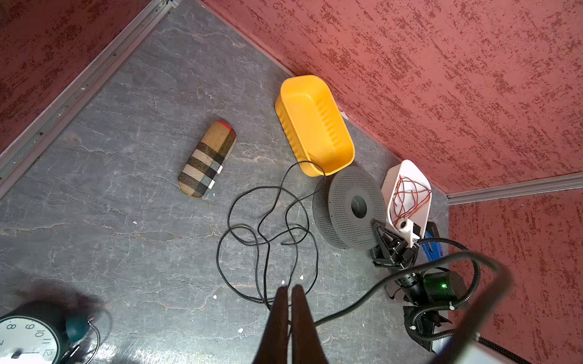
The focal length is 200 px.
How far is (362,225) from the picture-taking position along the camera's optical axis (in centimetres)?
51.1

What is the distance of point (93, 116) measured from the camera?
35.9 centimetres

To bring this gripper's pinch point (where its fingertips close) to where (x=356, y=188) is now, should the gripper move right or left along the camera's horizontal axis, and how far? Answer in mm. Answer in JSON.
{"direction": "right", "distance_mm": 174}

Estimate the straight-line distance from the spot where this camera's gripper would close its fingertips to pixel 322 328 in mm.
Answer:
471

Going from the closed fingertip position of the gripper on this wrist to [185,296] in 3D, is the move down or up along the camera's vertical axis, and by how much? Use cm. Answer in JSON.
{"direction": "down", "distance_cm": 14.2}

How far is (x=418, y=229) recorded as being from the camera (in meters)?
0.55

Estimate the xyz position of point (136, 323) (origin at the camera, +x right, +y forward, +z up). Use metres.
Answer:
(-0.244, 0.327, -0.213)

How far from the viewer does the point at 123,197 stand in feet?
1.16

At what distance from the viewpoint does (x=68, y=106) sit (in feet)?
1.20

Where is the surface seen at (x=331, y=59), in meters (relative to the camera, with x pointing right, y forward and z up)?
(0.113, 0.553, 0.306)

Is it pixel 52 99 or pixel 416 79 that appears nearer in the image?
pixel 52 99

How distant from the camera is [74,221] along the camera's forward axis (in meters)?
0.32

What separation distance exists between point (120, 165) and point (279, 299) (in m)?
0.41

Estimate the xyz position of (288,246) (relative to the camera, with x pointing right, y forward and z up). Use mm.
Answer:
(-2, 478, -143)

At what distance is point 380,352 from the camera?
0.53m

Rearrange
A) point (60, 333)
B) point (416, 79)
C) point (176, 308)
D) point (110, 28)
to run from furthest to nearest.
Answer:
point (416, 79) → point (110, 28) → point (176, 308) → point (60, 333)

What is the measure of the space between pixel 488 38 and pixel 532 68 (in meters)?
0.12

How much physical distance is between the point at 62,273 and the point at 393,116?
31.69 inches

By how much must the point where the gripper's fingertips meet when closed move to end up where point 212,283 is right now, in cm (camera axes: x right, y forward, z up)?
(-14.5, 29.5, -13.2)

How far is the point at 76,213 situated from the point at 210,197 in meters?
0.20

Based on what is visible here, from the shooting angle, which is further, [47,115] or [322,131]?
[322,131]

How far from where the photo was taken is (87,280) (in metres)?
0.31

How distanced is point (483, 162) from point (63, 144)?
1.07 m

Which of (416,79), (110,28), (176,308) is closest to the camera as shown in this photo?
(176,308)

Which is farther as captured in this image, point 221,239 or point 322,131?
point 322,131

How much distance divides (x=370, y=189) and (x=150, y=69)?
1.878 ft

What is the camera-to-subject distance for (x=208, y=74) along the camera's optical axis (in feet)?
1.57
